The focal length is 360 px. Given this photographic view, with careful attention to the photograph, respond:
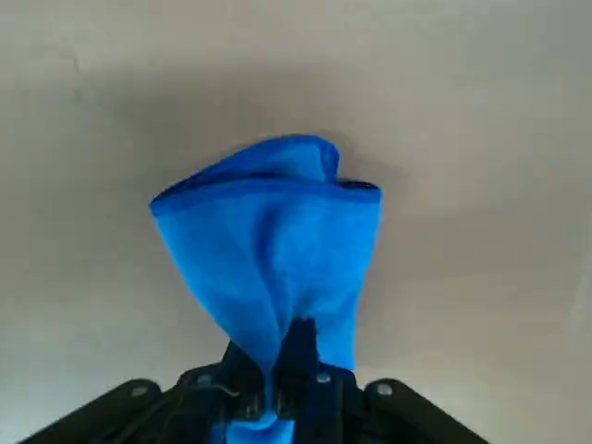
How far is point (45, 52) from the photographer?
16.0 centimetres

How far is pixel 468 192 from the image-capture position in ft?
0.619

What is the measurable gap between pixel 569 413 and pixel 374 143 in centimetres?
26.0

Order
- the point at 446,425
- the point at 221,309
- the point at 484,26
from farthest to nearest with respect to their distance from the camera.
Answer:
the point at 484,26 → the point at 221,309 → the point at 446,425

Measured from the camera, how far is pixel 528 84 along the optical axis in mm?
165

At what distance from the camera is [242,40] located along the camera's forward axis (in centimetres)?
15.8

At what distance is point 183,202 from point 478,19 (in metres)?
0.147

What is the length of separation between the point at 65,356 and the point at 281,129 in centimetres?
21.4

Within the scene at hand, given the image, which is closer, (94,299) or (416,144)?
(416,144)

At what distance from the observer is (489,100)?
0.552ft

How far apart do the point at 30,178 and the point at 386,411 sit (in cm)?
20.3

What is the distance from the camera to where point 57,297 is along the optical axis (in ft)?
0.723

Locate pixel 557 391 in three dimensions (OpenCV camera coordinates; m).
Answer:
(0.186, 0.119, 0.255)

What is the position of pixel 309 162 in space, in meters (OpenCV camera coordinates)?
(0.004, -0.027, 0.153)

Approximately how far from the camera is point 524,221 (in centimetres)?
19.6

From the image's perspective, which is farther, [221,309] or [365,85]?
[365,85]

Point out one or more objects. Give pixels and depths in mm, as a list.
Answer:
- blue cloth (277, 251): 140 mm

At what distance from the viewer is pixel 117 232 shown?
200 mm
